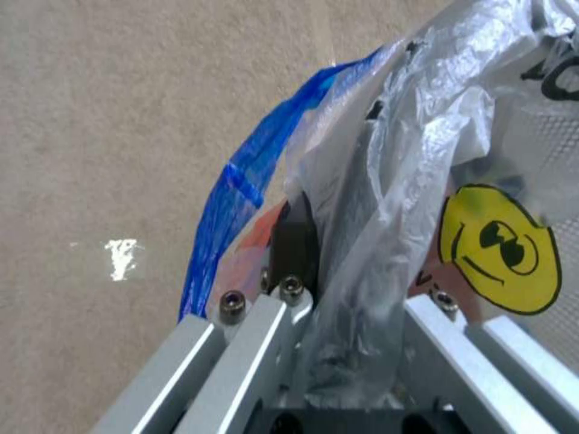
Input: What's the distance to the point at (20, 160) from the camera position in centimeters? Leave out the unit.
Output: 38.3
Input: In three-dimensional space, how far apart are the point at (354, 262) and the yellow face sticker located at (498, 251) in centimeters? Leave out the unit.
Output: 12.6
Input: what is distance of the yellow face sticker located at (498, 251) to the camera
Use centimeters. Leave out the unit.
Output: 17.2
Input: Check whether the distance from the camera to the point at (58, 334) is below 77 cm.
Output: yes
